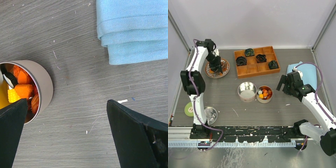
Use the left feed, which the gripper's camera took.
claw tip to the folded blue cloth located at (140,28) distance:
134 millimeters.
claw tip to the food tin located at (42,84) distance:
91 millimeters.
